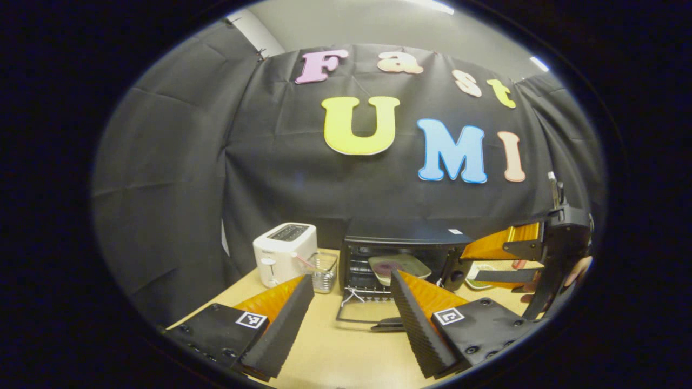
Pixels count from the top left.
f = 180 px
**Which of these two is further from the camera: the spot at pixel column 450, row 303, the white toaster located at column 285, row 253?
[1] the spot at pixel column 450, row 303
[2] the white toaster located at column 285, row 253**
[2] the white toaster located at column 285, row 253

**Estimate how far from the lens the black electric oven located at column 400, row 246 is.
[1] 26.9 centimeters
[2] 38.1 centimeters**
[2] 38.1 centimeters

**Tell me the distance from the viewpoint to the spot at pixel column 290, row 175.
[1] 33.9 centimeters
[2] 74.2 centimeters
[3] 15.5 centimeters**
[2] 74.2 centimeters

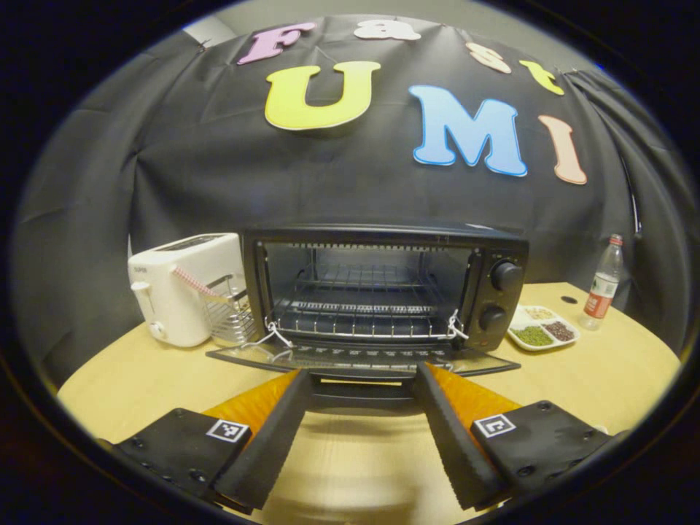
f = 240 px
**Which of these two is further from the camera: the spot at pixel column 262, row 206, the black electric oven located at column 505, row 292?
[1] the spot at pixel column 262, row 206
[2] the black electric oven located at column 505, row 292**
[1] the spot at pixel column 262, row 206

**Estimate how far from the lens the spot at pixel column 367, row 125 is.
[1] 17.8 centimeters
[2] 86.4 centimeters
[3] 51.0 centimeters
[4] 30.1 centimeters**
[3] 51.0 centimeters

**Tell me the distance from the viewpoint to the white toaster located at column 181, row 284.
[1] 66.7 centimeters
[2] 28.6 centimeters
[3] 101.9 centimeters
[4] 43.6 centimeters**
[2] 28.6 centimeters

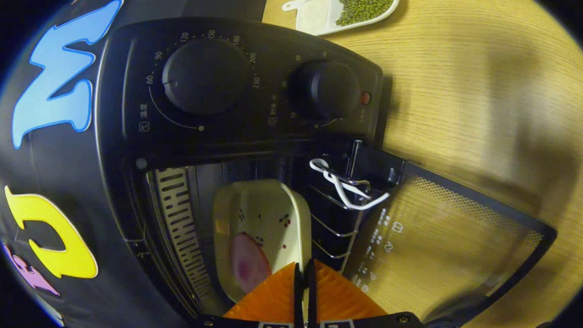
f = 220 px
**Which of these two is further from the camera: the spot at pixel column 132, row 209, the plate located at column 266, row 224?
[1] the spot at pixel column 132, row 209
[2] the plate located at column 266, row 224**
[2] the plate located at column 266, row 224

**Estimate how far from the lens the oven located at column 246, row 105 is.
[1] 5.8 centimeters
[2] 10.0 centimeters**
[2] 10.0 centimeters

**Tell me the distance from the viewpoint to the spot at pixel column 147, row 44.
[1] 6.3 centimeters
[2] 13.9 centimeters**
[1] 6.3 centimeters

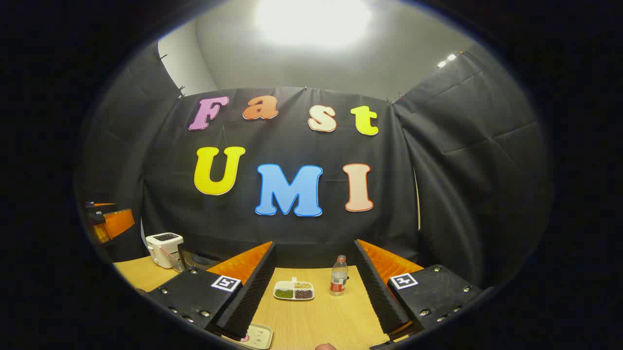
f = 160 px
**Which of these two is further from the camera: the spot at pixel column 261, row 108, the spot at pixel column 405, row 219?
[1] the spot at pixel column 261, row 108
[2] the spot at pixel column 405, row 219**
[1] the spot at pixel column 261, row 108

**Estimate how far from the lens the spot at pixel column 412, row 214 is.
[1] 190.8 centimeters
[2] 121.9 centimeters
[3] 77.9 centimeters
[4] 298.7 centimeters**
[3] 77.9 centimeters

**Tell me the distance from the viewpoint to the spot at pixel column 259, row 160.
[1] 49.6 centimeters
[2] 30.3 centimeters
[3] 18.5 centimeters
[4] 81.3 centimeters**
[4] 81.3 centimeters

